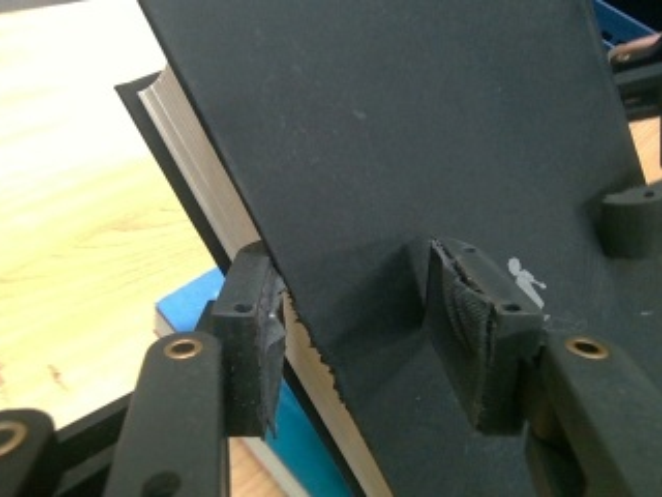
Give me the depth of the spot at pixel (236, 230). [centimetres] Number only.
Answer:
10.4
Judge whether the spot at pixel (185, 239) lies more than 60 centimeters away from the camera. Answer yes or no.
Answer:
No
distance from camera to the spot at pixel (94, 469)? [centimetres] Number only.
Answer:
5.7
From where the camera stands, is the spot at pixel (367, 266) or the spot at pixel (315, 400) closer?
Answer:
spot at pixel (367, 266)
